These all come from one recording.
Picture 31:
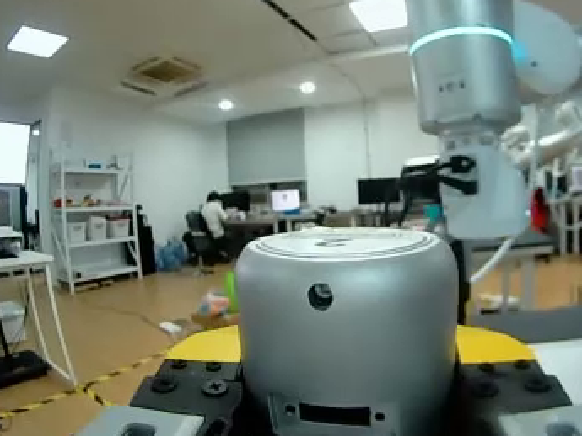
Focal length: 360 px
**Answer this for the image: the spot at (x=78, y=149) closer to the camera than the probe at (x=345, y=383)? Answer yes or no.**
No.

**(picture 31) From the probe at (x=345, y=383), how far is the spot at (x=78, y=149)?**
About 508 cm.

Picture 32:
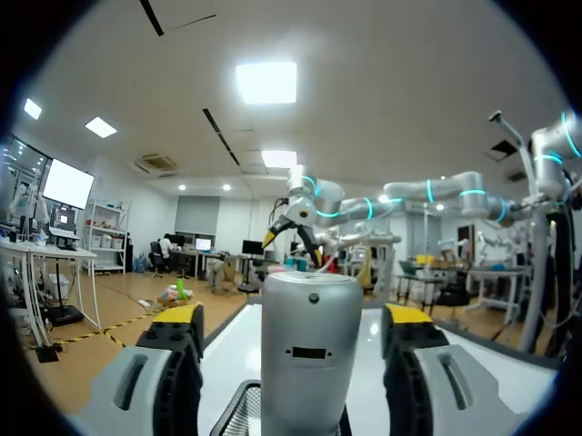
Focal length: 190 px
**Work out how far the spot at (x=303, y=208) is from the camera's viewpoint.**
About 52 cm.

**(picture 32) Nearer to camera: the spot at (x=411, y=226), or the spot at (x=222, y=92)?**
The spot at (x=222, y=92).

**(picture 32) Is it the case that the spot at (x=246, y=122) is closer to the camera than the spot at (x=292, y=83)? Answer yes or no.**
No.

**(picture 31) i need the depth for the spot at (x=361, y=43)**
About 346 cm.

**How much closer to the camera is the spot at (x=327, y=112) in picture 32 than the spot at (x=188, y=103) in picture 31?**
283 cm.

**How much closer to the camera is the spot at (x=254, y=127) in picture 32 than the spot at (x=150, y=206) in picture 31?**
257 cm.

